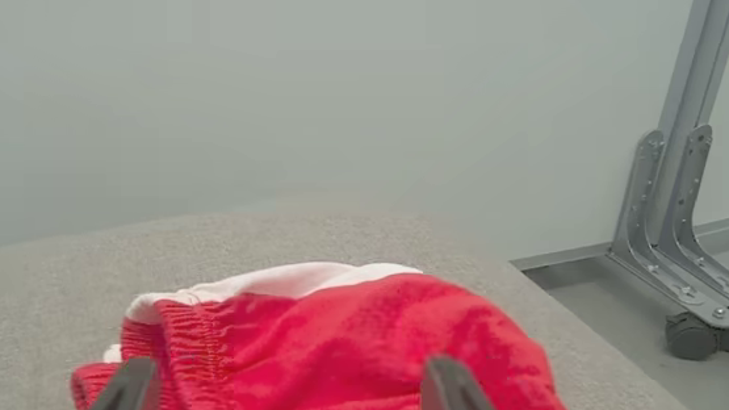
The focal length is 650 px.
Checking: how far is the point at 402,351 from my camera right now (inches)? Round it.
Estimated at 9 inches.
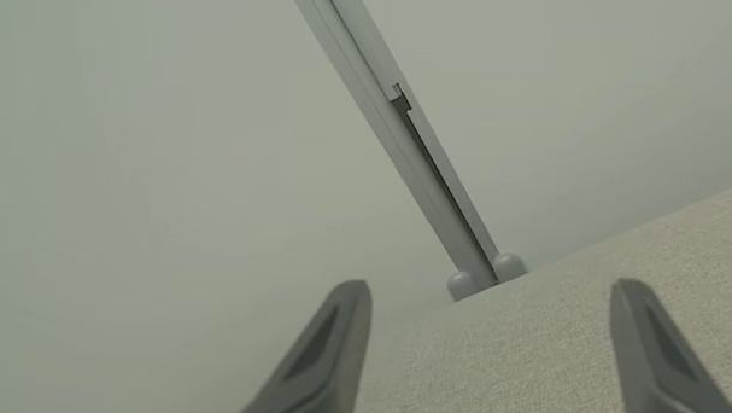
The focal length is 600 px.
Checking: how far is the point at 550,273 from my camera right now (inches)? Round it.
Estimated at 17 inches.
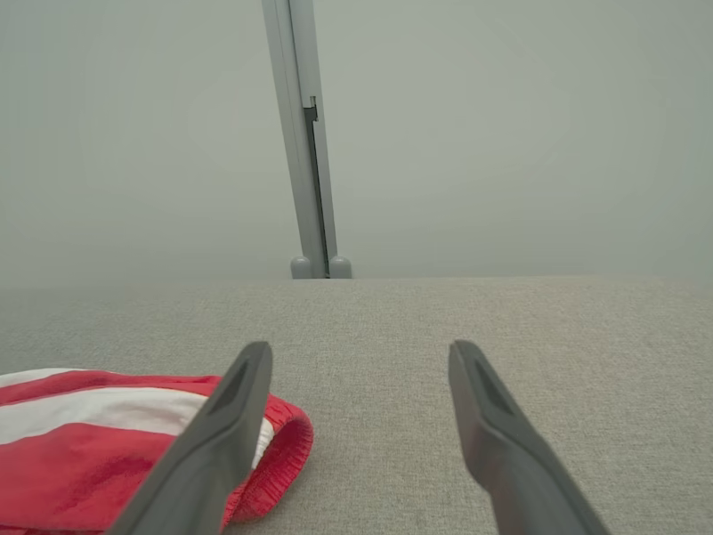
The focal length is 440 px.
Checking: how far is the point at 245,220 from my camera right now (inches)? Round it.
Estimated at 31 inches.
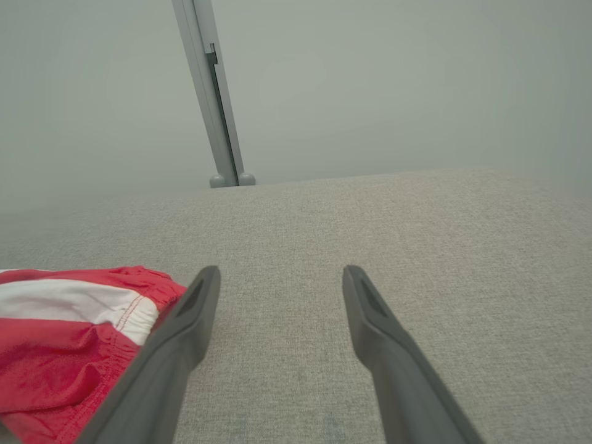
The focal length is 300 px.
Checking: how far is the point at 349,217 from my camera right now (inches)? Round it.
Estimated at 12 inches.
